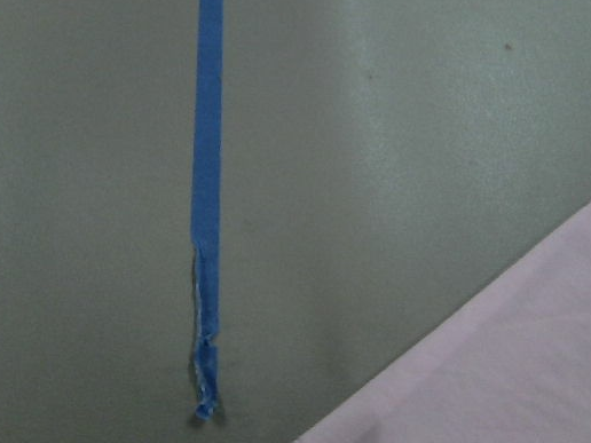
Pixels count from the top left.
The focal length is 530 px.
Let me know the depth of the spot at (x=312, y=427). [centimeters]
The depth is 16.2 centimeters.
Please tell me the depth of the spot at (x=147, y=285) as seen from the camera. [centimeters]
The depth is 17.6 centimeters.
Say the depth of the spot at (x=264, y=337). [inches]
It's roughly 6.8 inches from the lens.
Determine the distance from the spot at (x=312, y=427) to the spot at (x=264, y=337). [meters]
approx 0.031 meters
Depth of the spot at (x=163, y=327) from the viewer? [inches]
The depth is 6.7 inches.
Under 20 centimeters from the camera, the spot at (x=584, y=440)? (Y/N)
Y
